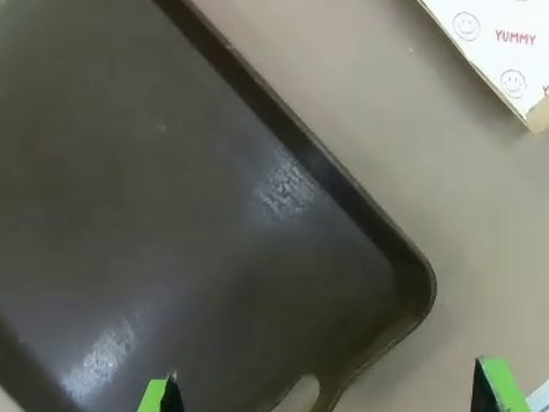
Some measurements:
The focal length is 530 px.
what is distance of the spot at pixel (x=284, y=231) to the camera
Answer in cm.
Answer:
around 32.2 centimeters
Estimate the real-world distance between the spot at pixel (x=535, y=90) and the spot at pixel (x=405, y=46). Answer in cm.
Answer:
around 8.3 centimeters
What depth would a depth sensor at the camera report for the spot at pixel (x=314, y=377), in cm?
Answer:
around 33.2 centimeters
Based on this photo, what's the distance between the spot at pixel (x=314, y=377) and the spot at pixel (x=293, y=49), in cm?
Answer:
around 20.6 centimeters
